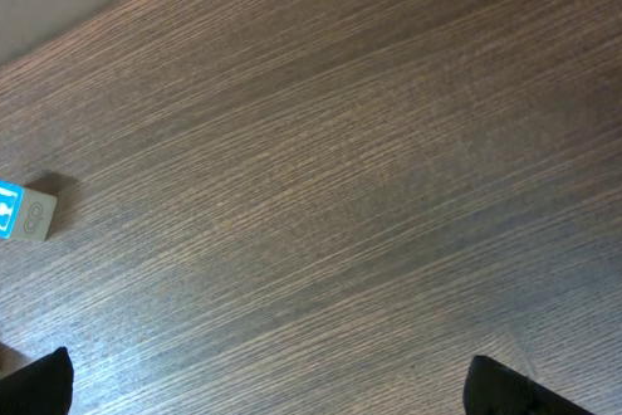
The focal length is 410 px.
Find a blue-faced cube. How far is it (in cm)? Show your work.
Pixel: (11, 211)
Opposite edges: (3, 237), (19, 186)
Size in pixels = √((19 − 3)² + (237 − 186)²) = 53 px
Actual size ≈ 3.0 cm
Depth = focal length × actual size / size in pixels = 410 × 3.0 / 53 = 23.2 cm
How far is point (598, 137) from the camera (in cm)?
21.5
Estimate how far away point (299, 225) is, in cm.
23.3
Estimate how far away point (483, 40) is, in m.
0.229
